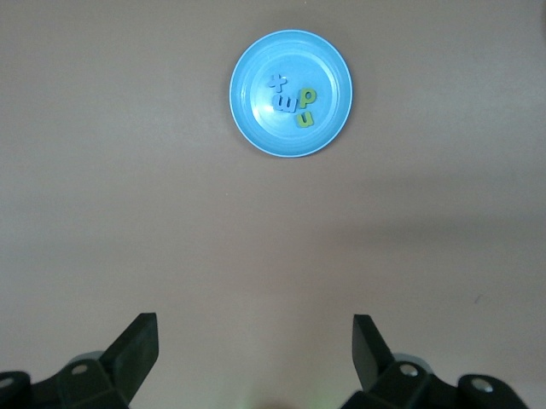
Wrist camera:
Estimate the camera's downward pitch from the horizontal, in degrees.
~79°.

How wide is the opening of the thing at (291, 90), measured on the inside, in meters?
~0.187 metres.

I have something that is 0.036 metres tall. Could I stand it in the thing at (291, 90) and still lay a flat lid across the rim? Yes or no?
No.

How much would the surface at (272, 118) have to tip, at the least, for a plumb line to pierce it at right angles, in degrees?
~1°.

